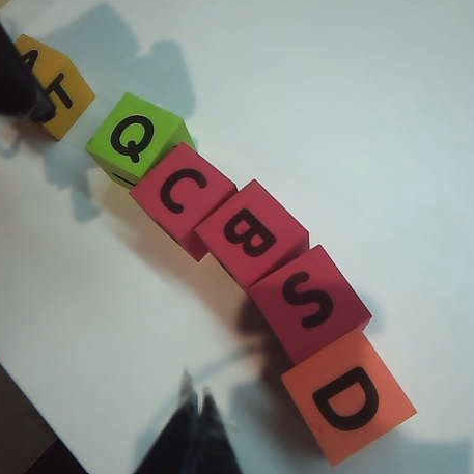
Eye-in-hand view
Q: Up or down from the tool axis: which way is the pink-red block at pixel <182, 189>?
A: down
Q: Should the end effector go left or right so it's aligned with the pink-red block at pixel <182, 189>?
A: left
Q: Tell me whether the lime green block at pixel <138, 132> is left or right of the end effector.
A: left
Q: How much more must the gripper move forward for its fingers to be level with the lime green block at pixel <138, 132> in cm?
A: 24.5
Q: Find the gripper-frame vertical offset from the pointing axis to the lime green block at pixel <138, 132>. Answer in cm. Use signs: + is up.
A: -3.4
